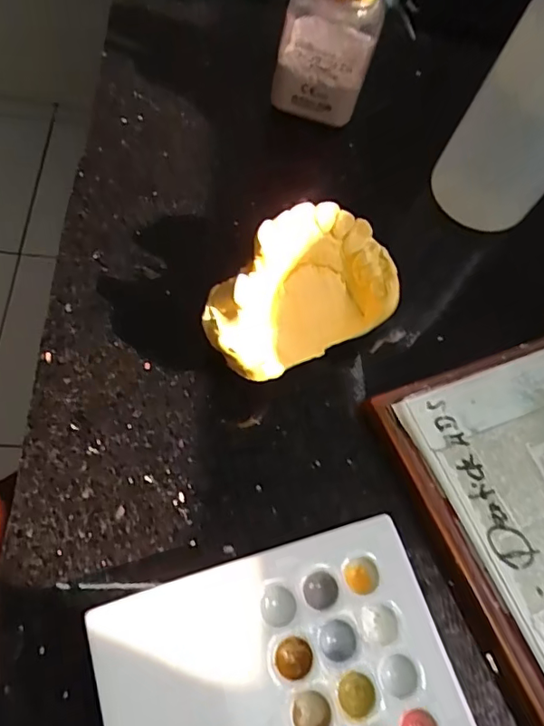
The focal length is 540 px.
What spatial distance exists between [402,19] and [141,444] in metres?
0.39

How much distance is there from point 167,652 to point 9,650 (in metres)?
0.04

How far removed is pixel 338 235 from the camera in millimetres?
198

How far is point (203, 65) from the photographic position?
0.28m

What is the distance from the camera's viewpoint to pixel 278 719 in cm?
14.2

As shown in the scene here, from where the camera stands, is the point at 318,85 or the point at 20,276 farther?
the point at 20,276

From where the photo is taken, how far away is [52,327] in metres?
0.19

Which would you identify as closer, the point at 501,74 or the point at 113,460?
the point at 113,460

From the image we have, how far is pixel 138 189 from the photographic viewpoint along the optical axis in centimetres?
22.8

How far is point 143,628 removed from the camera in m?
0.14

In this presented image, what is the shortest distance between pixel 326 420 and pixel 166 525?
6.7cm

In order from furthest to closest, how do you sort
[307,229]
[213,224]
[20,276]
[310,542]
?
[20,276], [213,224], [307,229], [310,542]

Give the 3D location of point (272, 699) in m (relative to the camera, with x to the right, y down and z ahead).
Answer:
(0.000, 0.089, 0.143)

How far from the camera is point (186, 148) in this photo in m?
0.25

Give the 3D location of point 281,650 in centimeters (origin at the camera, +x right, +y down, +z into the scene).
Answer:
(0.2, 8.0, 15.0)

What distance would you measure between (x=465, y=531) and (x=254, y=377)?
0.08 m

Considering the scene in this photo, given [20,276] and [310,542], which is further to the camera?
[20,276]

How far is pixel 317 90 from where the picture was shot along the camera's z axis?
248 millimetres

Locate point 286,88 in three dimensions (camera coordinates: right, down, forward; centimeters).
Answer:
(0.7, -12.8, 25.2)

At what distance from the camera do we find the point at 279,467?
184 mm

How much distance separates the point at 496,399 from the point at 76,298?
0.16 meters

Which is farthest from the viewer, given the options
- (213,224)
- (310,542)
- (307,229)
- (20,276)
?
(20,276)
